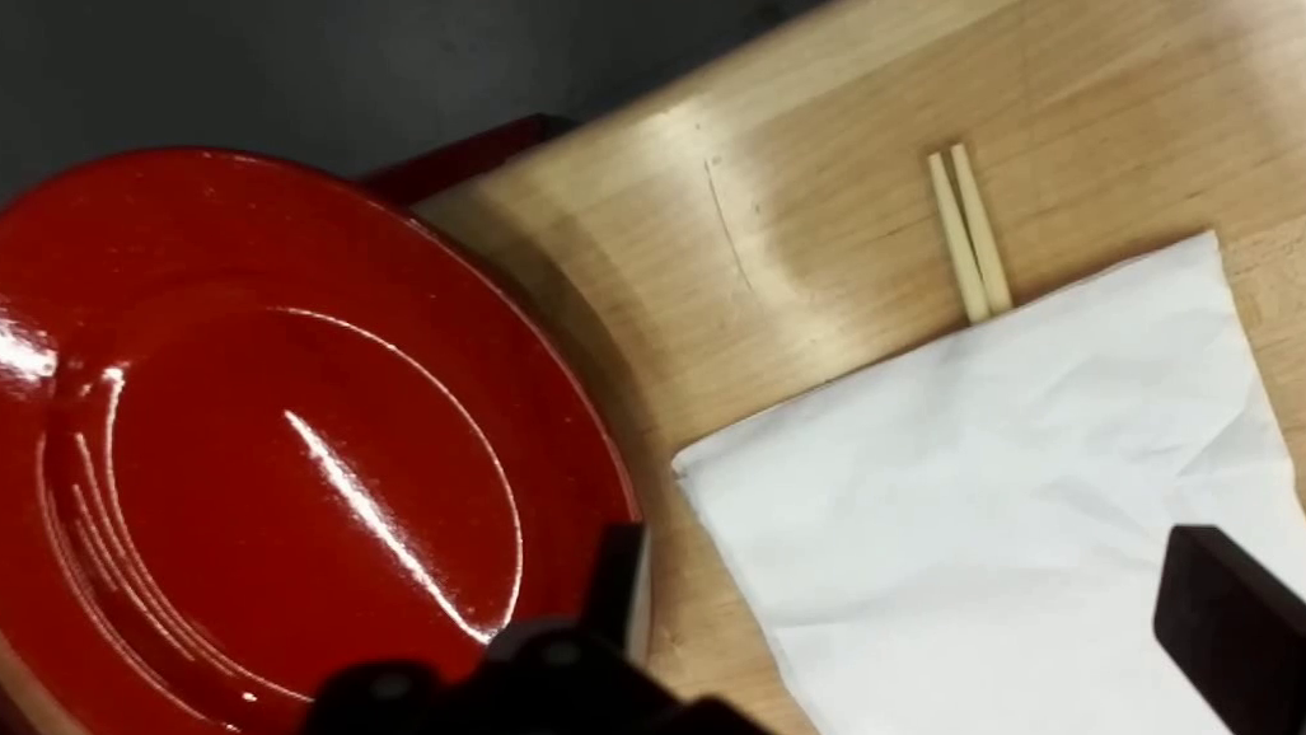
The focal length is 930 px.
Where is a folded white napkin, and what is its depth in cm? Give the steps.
Location: (1001, 506)
Endpoints: (780, 671), (1291, 463)
Span in the image = √((1291 − 780)² + (671 − 463)²) = 552 px
Physical span ≈ 16.8 cm
Depth = focal length × physical span ÷ span in the image = 930 × 16.8 ÷ 552 = 28.3 cm
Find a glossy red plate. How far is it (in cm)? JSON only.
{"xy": [290, 457], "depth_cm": 33.6}
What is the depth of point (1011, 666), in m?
0.303
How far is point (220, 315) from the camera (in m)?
0.319
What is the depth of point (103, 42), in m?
1.094
